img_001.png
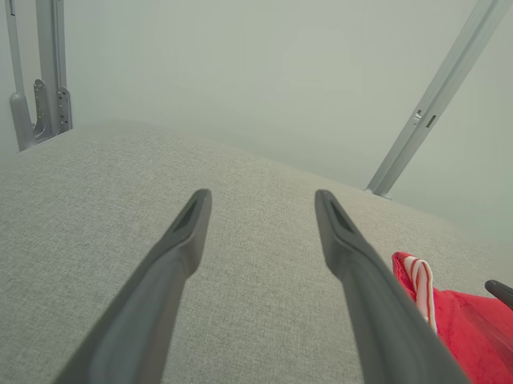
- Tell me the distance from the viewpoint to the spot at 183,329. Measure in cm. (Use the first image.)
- Depth: 19.4 centimetres.
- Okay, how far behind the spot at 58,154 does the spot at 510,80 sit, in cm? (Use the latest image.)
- Roughly 28.0 centimetres.
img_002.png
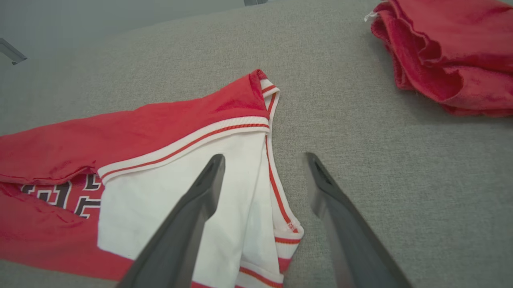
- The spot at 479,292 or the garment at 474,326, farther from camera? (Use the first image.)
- The spot at 479,292 sits farther back.
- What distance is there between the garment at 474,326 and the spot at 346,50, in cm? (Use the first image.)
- They're about 60.2 centimetres apart.
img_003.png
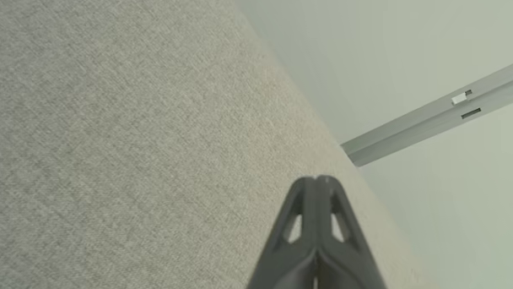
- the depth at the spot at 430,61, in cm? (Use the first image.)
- That's 60.5 centimetres.
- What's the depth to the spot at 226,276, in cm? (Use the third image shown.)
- Maybe 22.2 centimetres.
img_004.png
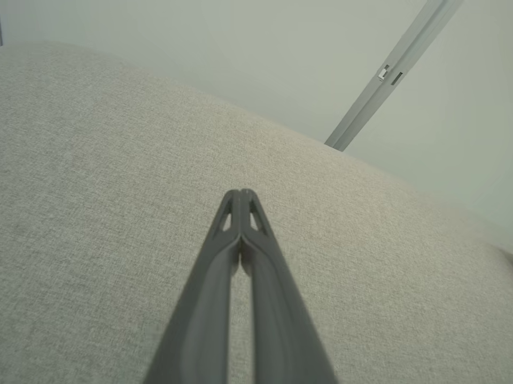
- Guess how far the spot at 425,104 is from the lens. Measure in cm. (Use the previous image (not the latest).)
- Estimated at 71.7 centimetres.
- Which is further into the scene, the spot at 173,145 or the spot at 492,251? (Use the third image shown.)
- Farther: the spot at 492,251
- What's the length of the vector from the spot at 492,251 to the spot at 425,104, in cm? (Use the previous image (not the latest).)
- Somewhere around 41.9 centimetres.
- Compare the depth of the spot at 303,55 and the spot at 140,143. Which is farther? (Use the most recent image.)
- The spot at 303,55 sits farther back.
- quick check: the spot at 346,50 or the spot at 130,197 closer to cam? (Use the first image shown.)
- Pretty sure it's the spot at 130,197.
